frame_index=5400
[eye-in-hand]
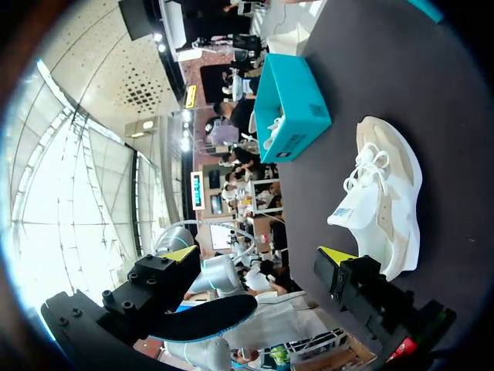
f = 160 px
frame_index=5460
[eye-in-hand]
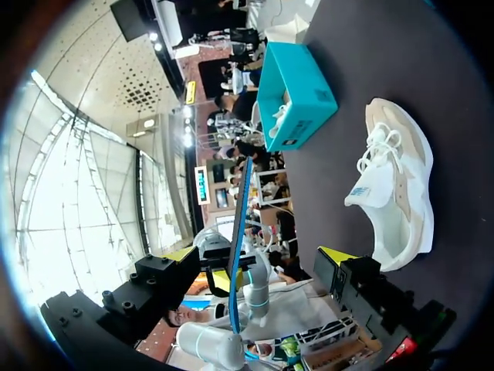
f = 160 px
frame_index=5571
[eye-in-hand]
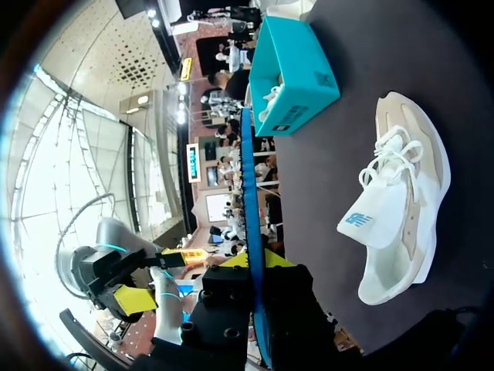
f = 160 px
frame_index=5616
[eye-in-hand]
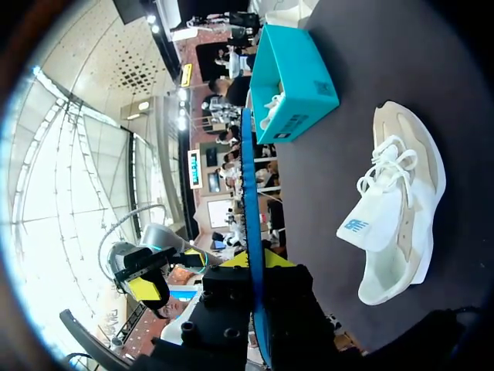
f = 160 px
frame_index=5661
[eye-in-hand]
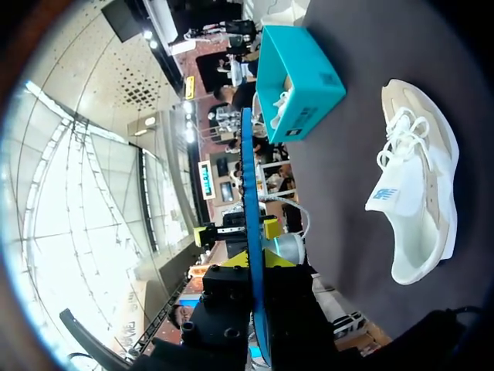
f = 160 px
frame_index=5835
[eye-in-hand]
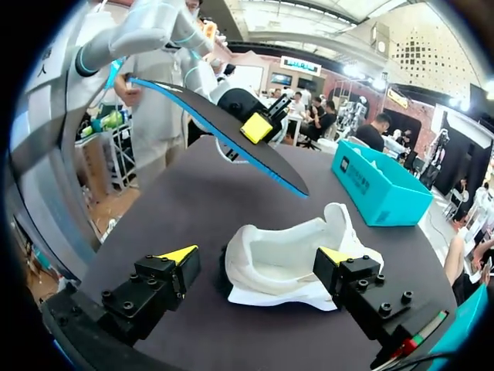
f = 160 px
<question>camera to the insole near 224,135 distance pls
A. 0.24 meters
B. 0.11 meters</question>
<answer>B</answer>
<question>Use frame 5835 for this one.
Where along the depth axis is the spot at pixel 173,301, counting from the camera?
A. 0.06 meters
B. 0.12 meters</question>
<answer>A</answer>
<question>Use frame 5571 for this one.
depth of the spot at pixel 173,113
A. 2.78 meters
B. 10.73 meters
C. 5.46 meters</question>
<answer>C</answer>
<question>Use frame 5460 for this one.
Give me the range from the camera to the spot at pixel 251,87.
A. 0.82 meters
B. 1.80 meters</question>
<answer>B</answer>
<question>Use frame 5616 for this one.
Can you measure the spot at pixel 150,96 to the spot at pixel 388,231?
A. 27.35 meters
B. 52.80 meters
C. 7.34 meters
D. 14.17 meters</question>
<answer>C</answer>
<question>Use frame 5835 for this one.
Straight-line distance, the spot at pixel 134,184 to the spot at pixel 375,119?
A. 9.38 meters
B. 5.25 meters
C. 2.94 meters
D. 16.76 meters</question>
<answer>C</answer>
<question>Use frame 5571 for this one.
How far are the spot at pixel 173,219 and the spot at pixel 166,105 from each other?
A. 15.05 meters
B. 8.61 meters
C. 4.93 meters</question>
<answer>C</answer>
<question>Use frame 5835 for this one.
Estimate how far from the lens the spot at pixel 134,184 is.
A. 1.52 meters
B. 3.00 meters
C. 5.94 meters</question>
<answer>A</answer>
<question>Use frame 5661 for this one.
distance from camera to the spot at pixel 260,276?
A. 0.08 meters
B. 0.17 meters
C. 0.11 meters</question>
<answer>A</answer>
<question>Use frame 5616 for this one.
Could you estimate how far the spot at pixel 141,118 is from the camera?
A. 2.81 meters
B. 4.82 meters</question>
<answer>B</answer>
